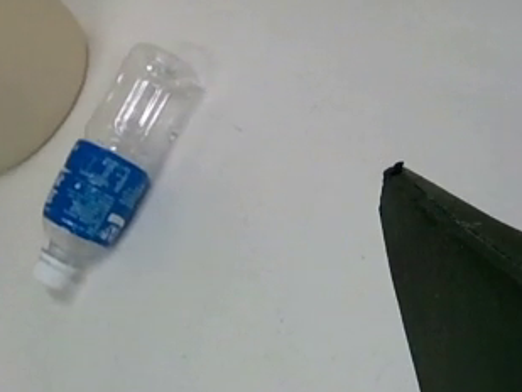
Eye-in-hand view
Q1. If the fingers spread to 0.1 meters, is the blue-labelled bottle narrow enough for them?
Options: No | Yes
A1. Yes

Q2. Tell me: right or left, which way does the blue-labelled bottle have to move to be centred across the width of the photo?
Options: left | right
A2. right

